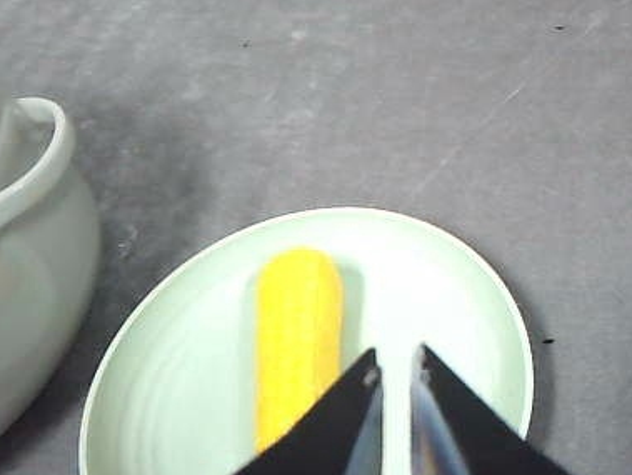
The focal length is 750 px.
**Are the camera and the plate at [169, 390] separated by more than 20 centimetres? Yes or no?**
Yes

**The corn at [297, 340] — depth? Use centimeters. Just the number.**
33

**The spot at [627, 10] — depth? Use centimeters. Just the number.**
48

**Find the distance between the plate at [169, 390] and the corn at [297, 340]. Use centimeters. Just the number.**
8

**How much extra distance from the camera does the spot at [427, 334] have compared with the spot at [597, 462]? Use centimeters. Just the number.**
5

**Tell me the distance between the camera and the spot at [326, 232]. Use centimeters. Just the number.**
40

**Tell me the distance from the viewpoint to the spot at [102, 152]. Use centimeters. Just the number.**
52

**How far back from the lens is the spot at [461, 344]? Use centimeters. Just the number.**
35

